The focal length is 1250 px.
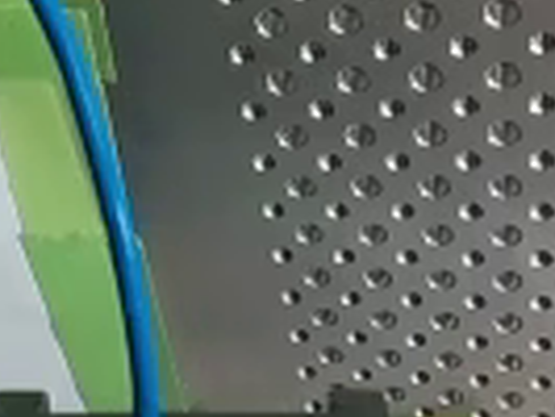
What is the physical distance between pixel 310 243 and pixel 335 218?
0.015 meters

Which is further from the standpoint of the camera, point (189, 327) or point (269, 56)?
point (189, 327)

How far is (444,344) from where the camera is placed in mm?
428

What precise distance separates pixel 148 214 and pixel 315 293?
0.062 m

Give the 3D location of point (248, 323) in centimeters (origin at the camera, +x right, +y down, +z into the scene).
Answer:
(-1.0, 4.0, 43.7)

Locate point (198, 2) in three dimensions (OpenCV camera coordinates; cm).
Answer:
(-2.2, -5.6, 34.7)

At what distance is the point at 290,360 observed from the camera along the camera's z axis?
1.470 ft

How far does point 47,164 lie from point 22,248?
45 mm

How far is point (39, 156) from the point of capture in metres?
0.397

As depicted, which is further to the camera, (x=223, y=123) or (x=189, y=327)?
(x=189, y=327)

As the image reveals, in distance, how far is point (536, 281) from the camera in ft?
1.312

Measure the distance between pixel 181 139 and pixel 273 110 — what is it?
0.105 feet

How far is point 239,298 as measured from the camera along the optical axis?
0.429m

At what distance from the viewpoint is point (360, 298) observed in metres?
0.418

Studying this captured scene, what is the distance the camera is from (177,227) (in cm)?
41.0

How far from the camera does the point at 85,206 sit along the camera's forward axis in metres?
0.408

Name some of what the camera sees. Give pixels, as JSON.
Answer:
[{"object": "blue cable", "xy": [85, 127]}]
